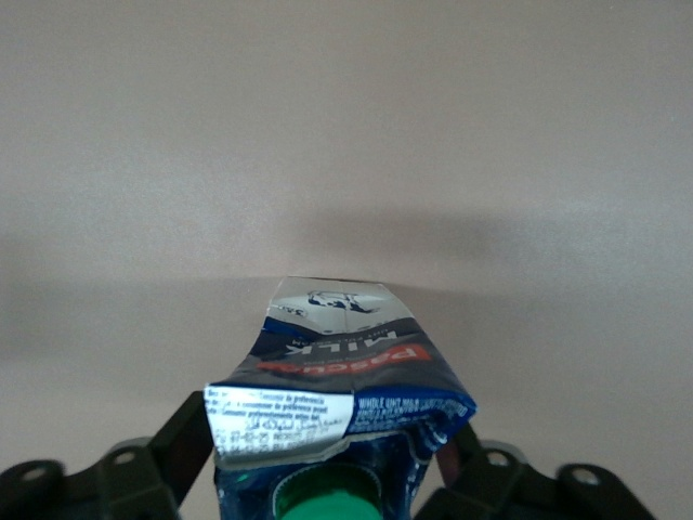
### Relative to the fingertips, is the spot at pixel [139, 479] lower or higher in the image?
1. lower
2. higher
1. lower

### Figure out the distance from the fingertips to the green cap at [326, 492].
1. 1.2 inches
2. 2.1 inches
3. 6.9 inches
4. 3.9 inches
2. 2.1 inches

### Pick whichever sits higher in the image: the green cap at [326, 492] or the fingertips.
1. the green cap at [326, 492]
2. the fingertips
2. the fingertips

